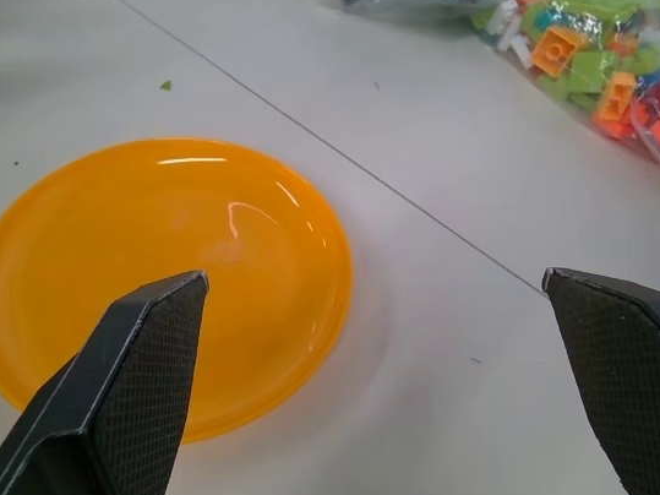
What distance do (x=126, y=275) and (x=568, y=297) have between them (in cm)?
24.2

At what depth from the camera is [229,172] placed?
0.319 meters

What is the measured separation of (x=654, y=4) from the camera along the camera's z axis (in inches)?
16.49

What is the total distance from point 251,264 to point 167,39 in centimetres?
27.9

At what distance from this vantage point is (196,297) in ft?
0.311

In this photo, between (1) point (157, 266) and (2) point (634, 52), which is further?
(2) point (634, 52)

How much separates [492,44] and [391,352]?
38.1 centimetres

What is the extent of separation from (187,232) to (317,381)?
0.125 meters

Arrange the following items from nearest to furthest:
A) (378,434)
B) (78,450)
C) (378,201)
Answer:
1. (78,450)
2. (378,434)
3. (378,201)

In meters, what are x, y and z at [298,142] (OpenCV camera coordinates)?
(-0.026, -0.084, 0.389)

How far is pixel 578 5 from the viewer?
441mm

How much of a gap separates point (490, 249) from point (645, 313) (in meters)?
0.285

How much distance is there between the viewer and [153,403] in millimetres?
71

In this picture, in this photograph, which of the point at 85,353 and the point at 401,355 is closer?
the point at 85,353

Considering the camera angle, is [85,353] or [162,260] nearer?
[85,353]

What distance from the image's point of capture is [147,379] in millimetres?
69

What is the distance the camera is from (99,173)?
0.301 m

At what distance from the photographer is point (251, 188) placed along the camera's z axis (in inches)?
12.50

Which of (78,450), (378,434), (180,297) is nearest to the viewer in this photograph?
(78,450)

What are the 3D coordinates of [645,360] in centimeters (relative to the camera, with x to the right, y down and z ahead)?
(4.7, 1.7, 7.3)

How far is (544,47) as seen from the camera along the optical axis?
0.461 m

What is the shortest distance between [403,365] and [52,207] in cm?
22.8

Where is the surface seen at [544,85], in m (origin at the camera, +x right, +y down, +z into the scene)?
(0.206, -0.156, 0.476)
